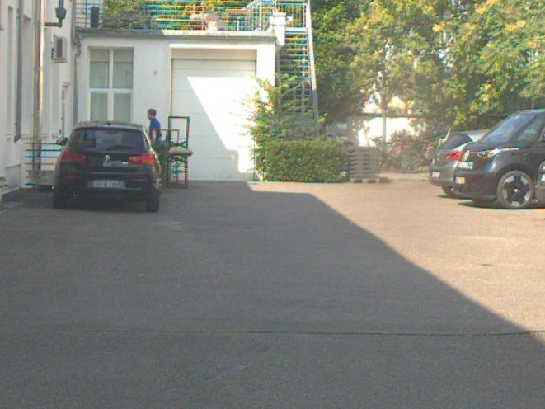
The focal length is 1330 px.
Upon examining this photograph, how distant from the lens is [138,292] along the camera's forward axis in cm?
1122

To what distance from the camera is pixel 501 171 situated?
2593 cm

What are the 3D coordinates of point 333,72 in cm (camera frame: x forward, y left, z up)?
(4862, -224, 460)

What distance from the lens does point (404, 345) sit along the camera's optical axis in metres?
8.82

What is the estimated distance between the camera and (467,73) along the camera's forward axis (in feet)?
146

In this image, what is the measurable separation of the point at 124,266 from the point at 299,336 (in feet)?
16.0

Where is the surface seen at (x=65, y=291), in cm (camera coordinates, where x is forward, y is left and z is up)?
(1116, 173, -69)

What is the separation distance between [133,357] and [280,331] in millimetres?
1257

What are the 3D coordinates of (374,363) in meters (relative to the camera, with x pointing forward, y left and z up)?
(8.30, -0.63, -0.92)

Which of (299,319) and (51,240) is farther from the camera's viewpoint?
(51,240)

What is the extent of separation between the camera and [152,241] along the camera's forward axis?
16829 mm

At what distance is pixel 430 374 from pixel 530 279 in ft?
19.2

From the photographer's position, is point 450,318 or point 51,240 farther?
point 51,240

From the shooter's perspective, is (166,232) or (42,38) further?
(42,38)

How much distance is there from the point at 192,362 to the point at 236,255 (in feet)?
23.1

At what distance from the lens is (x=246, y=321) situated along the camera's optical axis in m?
9.62

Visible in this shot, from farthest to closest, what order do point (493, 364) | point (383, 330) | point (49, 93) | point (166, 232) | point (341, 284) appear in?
point (49, 93) > point (166, 232) > point (341, 284) > point (383, 330) > point (493, 364)

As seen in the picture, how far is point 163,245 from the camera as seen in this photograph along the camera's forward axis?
16261 millimetres

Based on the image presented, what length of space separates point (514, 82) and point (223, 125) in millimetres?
9719

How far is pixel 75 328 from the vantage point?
9162mm

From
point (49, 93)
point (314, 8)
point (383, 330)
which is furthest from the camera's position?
point (314, 8)

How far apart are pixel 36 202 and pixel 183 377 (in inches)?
635

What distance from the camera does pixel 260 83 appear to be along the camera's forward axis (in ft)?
124
